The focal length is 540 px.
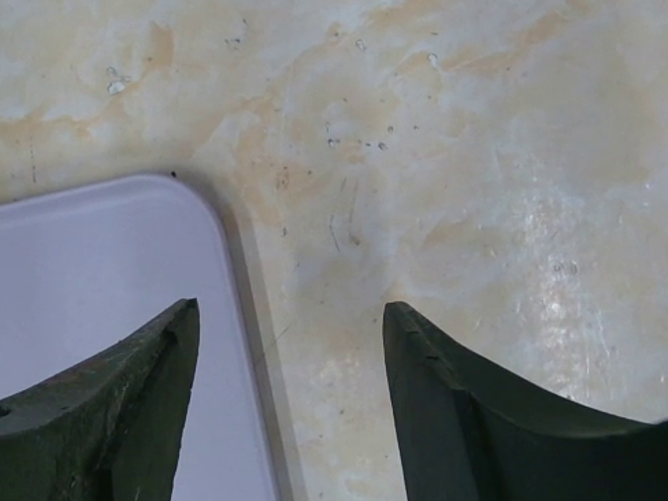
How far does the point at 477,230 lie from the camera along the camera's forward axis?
21.9 cm

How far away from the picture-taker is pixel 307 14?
22.0cm

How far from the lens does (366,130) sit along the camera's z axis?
0.725ft

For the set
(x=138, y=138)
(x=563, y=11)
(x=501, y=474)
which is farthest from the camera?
(x=138, y=138)

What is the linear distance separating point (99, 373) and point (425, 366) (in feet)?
0.197

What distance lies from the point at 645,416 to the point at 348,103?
0.562 feet

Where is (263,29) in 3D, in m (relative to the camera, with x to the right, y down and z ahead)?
(-0.030, -0.093, 0.223)

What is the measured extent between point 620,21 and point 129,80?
0.662ft

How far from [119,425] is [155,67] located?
0.188 metres

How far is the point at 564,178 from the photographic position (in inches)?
8.37

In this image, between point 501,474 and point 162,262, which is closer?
point 501,474

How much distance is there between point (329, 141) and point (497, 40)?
77mm

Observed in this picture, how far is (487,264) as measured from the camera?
0.219 meters

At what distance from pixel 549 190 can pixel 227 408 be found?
0.535 ft

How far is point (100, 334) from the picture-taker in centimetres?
24.3

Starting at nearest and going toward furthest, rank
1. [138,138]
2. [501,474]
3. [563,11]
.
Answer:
[501,474]
[563,11]
[138,138]

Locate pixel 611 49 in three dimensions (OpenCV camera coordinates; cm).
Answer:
(10.5, -7.6, 20.7)

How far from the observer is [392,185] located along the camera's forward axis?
222 mm

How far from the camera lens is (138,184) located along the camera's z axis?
0.764 ft

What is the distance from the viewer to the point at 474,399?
8.3cm

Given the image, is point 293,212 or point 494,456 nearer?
point 494,456

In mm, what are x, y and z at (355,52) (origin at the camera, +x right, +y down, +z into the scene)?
(9, -81, 219)
